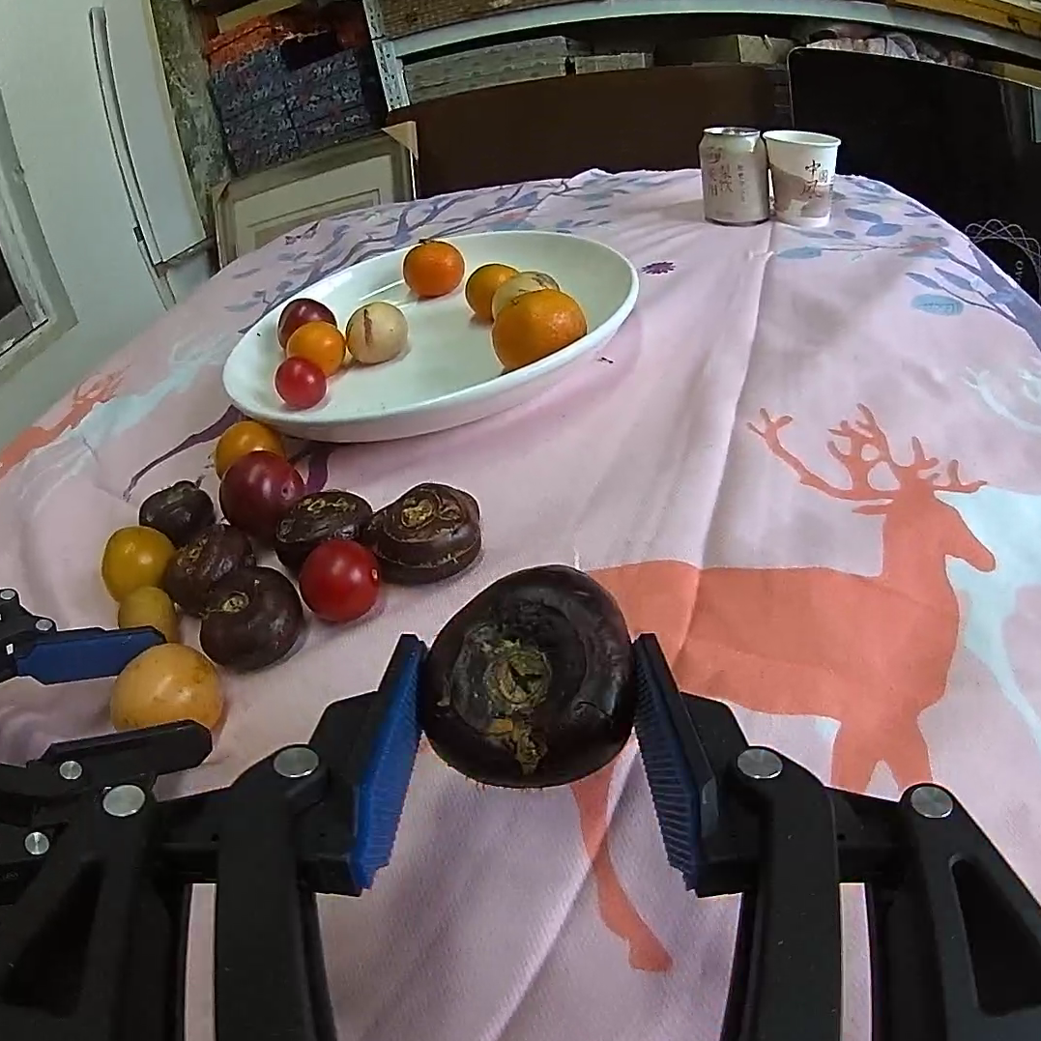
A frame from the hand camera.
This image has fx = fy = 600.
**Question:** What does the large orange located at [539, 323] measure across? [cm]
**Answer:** That'd be about 4.5 cm.

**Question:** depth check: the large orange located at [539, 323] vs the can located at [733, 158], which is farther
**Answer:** The can is deeper.

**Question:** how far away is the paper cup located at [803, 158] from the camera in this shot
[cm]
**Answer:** 41.4 cm, roughly.

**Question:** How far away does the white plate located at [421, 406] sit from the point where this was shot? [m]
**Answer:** It's roughly 0.245 m from the lens.

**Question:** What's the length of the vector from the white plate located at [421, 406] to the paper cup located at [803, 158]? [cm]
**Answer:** About 41.6 cm, straight-line.

